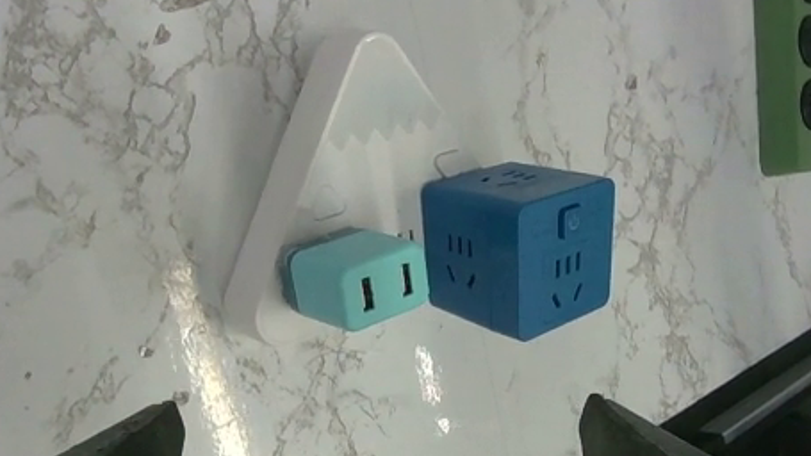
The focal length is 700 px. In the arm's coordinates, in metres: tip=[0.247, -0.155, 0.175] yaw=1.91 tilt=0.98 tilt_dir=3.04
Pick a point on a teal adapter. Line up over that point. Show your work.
Teal adapter: at (360, 284)
Where the gripper would land: (169, 368)
Error right in the picture ≈ 0.046 m
Error up in the picture ≈ 0.034 m
Picture right, in the arm's axes = (cos(yaw), sin(yaw)) = (cos(1.91), sin(1.91)) = (-0.333, 0.943)
Picture up, in the arm's axes = (-sin(yaw), cos(yaw)) = (-0.943, -0.333)
Move = error right × picture right + error up × picture up = 0.046 × (-0.333, 0.943) + 0.034 × (-0.943, -0.333) = (-0.047, 0.032) m
Goal = tip + move = (0.247, -0.155) + (-0.047, 0.032) = (0.200, -0.123) m
Length of the move = √((-0.047)² + 0.032²) = 0.057 m
Lined up before the move (within 0.02 m)? 0.057 ≥ 0.02, so no
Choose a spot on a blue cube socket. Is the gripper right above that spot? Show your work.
Blue cube socket: at (519, 250)
Where the gripper would land: (169, 368)
Error right in the picture ≈ 0.110 m
Error up in the picture ≈ 0.047 m
Picture right, in the arm's axes = (cos(yaw), sin(yaw)) = (cos(1.91), sin(1.91)) = (-0.333, 0.943)
Picture up, in the arm's axes = (-sin(yaw), cos(yaw)) = (-0.943, -0.333)
Move = error right × picture right + error up × picture up = 0.110 × (-0.333, 0.943) + 0.047 × (-0.943, -0.333) = (-0.081, 0.088) m
Goal = tip + move = (0.247, -0.155) + (-0.081, 0.088) = (0.166, -0.067) m
Length of the move = √((-0.081)² + 0.088²) = 0.120 m
Lined up (within 0.02 m)? 0.120 ≥ 0.02, so no
